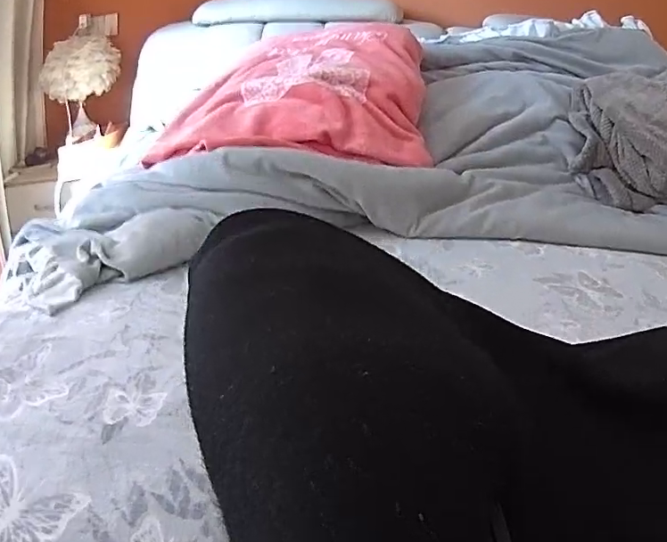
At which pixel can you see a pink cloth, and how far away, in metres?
(317, 93), 1.051 metres

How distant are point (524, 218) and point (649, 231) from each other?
0.288 metres

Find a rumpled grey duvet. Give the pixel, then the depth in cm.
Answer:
[514,173], 112.6 cm

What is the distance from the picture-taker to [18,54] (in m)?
1.628

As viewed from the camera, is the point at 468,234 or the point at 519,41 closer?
the point at 468,234

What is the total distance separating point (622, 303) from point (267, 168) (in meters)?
0.589

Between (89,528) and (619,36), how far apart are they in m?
1.830

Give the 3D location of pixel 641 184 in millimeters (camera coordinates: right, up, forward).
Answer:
(657, 220, 1071)

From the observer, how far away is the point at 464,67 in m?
1.367

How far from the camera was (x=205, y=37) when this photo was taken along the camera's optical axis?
1.496 metres

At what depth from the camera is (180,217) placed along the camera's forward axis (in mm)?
823

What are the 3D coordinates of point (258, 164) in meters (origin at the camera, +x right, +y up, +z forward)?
(-0.124, 0.175, 0.883)

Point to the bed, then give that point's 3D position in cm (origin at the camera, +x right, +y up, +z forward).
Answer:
(5, 503), at (-28.2, -17.0, 37.1)

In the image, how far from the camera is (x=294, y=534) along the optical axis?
74 mm

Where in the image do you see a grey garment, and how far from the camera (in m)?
(656, 146), 1.031 m

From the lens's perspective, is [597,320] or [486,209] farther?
[486,209]

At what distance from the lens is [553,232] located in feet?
3.165

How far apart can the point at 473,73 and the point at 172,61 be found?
32.96 inches

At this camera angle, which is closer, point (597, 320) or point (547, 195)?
point (597, 320)

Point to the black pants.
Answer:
(389, 467)

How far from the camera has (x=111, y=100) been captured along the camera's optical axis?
1806mm

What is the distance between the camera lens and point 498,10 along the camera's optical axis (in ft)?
5.354
